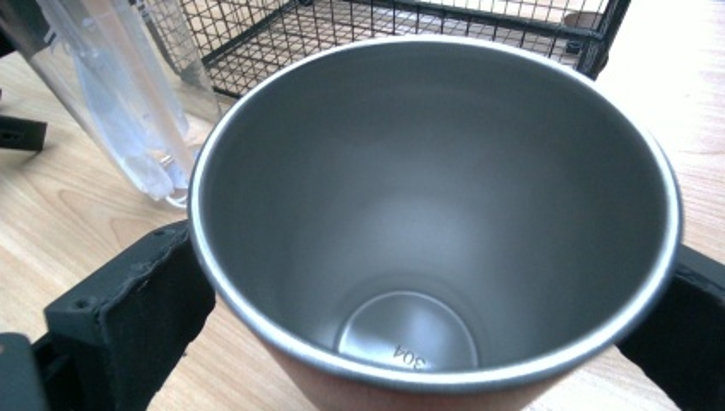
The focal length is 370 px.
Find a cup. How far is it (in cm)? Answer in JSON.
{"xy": [428, 223], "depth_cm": 11.7}
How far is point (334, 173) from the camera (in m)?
0.102
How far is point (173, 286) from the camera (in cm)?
7.0
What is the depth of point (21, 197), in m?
0.262
